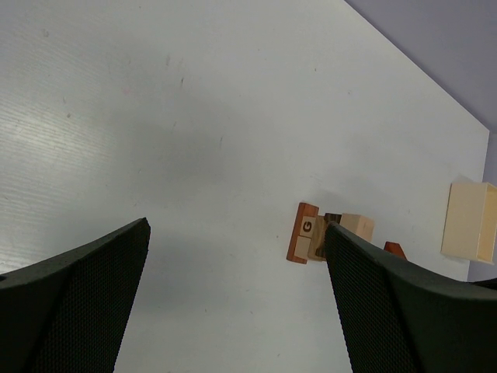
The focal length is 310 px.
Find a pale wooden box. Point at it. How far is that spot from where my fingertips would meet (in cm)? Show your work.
Where the fingertips would meet: pixel (235, 224), depth ≈ 14.9 cm
Pale wooden box: pixel (470, 231), depth ≈ 64.2 cm
Forward = object depth − fingertip depth = 64.2 − 14.9 = 49.3 cm
Right of the fingertips ≈ 48.2 cm
Down from the fingertips ≈ 7.4 cm
Total distance = √(forward² + right² + down²) = √(49.3² + 48.2² + 7.4²) = 69.3 cm
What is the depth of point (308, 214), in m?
0.459
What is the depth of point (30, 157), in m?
0.297
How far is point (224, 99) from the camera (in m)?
0.403
